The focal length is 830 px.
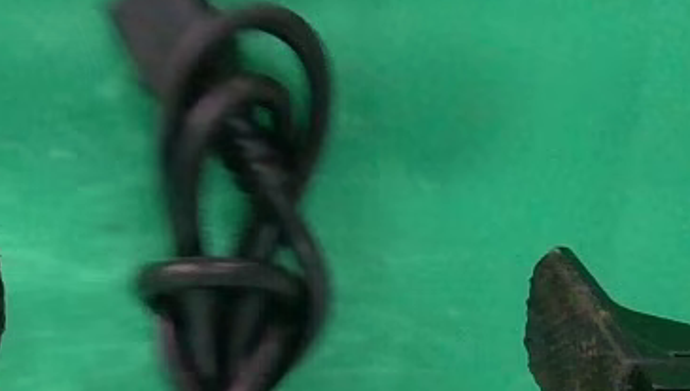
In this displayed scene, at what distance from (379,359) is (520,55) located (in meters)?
0.092

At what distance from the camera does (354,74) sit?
0.223 metres

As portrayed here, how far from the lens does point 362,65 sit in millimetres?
223

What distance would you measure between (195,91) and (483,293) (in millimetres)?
103

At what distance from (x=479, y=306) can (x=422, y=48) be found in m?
0.074

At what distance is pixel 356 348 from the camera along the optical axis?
235 millimetres

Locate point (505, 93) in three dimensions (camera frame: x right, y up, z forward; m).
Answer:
(0.042, 0.027, 0.232)

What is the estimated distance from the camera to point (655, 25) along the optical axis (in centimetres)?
23.6

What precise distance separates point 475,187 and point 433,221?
0.015 metres

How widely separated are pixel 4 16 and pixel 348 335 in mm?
127

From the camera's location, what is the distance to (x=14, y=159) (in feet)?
0.686

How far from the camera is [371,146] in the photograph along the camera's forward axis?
227 millimetres

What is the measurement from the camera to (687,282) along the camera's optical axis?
9.86 inches

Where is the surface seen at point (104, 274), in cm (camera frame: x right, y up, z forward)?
(-6.6, -2.2, 21.8)

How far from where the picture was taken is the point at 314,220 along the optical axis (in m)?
0.227

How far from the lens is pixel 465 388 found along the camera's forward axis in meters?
0.243

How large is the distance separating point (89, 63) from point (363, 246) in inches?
3.51

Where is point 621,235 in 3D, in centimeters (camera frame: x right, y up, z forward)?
(7.6, -1.1, 24.4)
